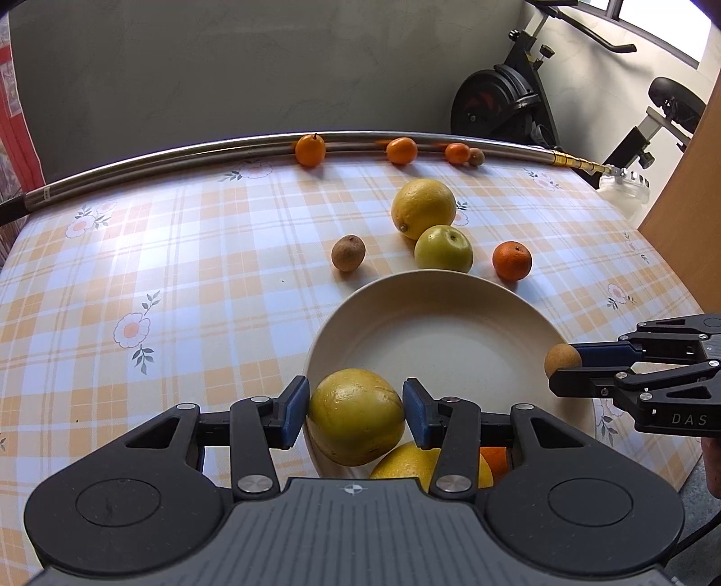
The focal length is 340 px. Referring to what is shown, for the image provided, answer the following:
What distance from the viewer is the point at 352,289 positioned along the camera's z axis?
0.889ft

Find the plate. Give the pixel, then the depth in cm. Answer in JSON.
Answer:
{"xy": [433, 334], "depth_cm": 24.8}

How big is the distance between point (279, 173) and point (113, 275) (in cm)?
21.9

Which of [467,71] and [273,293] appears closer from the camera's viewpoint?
[273,293]

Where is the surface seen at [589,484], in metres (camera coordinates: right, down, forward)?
(0.049, 0.037, 0.050)

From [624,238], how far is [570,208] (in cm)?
11.4

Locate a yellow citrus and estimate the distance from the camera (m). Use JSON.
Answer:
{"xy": [356, 417], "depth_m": 0.122}

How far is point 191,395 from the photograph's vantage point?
19.8 centimetres

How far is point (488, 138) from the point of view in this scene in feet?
3.698

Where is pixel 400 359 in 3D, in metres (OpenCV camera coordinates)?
(0.032, 0.038, 0.232)

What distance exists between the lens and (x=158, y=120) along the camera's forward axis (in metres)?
1.013

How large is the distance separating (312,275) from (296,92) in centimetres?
119.7

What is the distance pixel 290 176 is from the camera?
0.369 m

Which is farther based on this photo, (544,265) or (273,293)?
(544,265)

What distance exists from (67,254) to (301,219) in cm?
25.7

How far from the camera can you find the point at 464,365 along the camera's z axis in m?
0.234

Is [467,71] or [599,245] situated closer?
[599,245]

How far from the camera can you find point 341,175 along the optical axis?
0.380 metres

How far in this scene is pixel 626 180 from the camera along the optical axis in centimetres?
56.6
